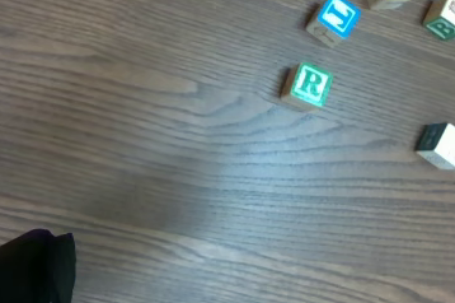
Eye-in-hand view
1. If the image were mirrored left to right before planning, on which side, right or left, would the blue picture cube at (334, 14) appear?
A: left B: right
A
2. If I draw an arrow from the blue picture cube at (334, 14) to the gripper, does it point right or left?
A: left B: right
A
